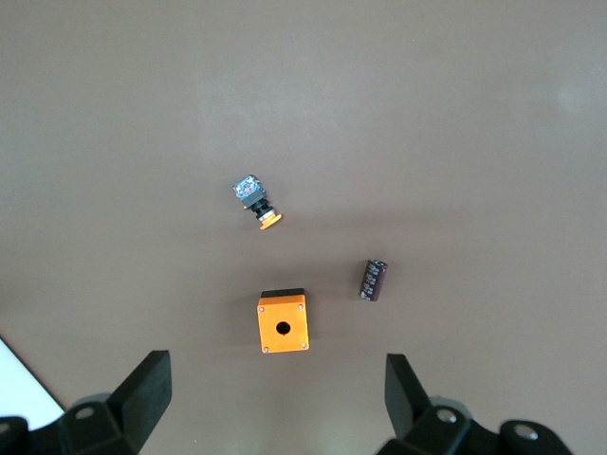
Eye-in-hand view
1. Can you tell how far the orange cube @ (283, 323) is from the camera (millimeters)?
564 mm
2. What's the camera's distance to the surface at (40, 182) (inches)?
22 in
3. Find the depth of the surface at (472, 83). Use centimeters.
55 cm
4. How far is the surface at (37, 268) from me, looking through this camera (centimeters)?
60 cm
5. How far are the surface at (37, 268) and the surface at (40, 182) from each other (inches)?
6 in
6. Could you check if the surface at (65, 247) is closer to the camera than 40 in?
yes
